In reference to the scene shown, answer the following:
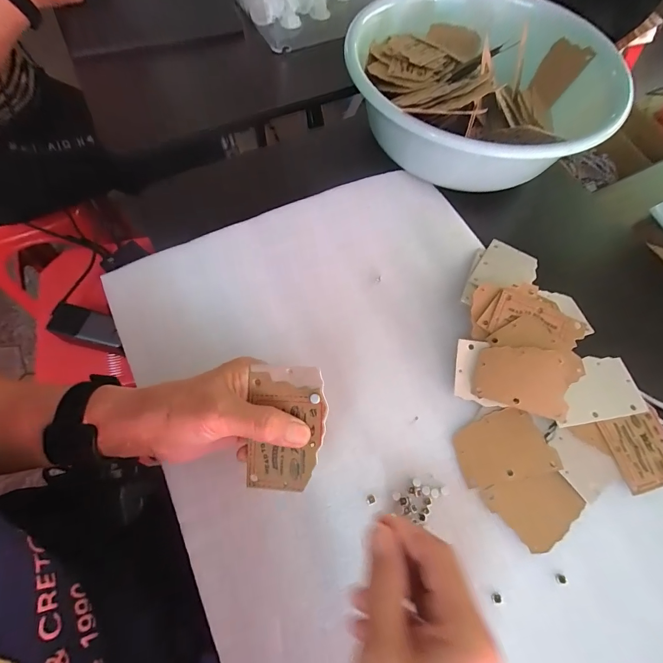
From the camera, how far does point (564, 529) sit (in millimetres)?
285

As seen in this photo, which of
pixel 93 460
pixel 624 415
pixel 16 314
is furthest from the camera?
pixel 16 314

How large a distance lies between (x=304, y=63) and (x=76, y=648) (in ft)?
2.30

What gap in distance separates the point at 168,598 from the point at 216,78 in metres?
0.69

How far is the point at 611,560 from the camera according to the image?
0.904 ft

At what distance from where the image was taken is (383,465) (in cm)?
30.1

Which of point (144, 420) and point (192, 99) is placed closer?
point (144, 420)

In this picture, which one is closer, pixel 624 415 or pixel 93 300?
pixel 624 415

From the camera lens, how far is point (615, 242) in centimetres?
51.9

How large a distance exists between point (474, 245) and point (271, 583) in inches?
14.59

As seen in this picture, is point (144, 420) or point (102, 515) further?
point (102, 515)

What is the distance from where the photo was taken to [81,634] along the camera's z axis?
20.8 cm

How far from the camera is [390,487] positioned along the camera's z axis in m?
0.29

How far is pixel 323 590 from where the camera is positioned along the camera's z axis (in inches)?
10.51

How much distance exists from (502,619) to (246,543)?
0.19 metres

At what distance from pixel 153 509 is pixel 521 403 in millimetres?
316

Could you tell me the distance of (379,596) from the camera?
0.633ft

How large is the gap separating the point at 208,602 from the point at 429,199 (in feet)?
1.42

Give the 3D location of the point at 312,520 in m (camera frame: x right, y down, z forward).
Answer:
(-0.015, 0.150, 0.288)

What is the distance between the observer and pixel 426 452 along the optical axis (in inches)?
12.06

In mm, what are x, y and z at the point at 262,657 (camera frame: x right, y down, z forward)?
(-47, 223, 249)

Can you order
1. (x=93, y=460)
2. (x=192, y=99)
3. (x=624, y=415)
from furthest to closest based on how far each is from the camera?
(x=192, y=99) → (x=624, y=415) → (x=93, y=460)

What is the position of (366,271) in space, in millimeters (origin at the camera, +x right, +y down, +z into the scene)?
(36, -62, 372)
